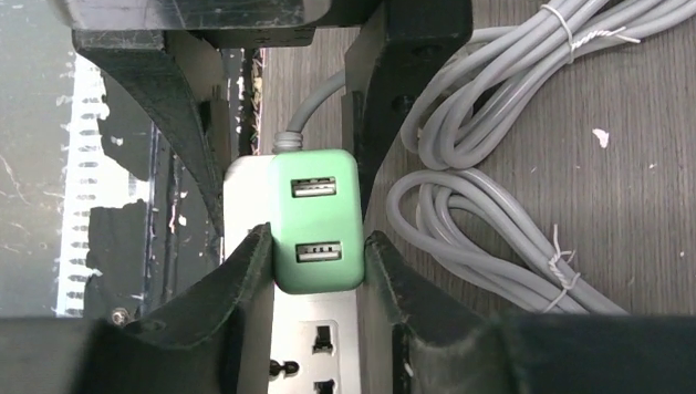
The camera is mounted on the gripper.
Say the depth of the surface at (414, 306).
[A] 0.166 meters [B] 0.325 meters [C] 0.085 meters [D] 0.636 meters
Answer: [C]
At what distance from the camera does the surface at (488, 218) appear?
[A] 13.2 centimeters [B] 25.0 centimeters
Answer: [B]
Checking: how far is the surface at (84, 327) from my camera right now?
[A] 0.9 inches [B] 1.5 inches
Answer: [B]
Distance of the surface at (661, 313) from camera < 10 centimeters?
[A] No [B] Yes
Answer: [A]
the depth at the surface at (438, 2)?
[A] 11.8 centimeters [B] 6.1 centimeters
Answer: [A]
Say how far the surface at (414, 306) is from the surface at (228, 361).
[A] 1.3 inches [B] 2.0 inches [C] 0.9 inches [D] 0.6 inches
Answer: [A]
